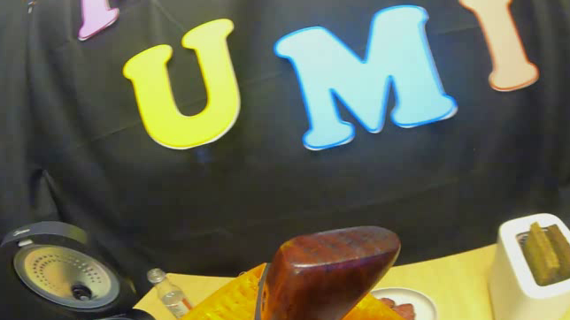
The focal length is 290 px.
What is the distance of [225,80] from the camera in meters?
0.643

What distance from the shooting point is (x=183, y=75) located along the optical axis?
2.159ft

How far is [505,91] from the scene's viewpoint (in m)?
0.516

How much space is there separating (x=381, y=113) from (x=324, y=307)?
58.7 cm

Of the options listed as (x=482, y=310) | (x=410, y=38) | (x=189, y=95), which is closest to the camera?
(x=482, y=310)

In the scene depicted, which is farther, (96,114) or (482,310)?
(96,114)

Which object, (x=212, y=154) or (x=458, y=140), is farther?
(x=212, y=154)

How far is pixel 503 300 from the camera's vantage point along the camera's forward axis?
0.341 metres

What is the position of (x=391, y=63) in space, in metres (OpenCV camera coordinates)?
(0.235, -0.240, 0.561)

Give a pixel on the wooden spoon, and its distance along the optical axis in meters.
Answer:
[321,287], 0.059 meters

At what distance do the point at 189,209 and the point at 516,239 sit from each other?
783 mm

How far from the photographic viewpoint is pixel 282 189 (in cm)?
67.5

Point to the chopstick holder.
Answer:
(533, 278)

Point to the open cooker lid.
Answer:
(65, 274)

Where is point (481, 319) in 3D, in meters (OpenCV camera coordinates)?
(0.389, 0.372, 0.373)

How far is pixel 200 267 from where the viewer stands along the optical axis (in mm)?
796

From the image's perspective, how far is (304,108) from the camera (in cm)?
62.4

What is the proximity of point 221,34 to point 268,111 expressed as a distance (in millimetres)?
250

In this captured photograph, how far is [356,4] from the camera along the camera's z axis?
54.9 cm

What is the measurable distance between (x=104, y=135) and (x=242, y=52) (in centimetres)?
52.2
